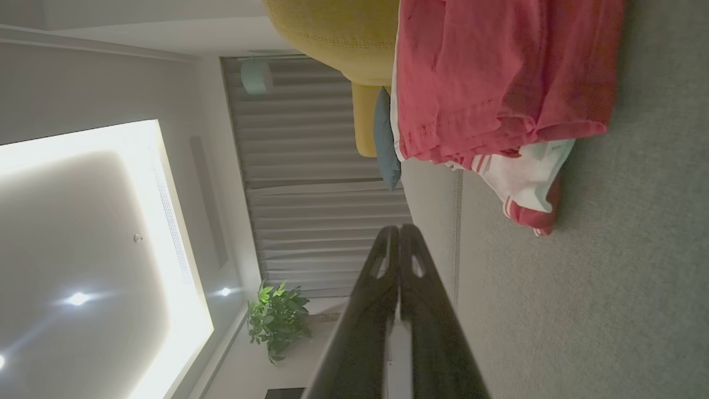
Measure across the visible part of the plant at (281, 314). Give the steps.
Actual size ≈ 70.8 cm
Edge pixels: (250, 341), (303, 297)
Size in pixels = √((303 - 250)² + (341 - 297)²) = 69 px
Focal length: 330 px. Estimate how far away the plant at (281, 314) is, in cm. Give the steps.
Distance from the camera = focal length · actual size / size in pixels = 330 · 70.8 / 69 = 338.6 cm
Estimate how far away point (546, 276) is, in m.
0.215
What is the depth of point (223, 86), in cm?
351.8
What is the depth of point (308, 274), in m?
4.344
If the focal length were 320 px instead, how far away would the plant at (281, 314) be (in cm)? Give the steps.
Distance from the camera = focal length · actual size / size in pixels = 320 · 70.8 / 69 = 328.3 cm
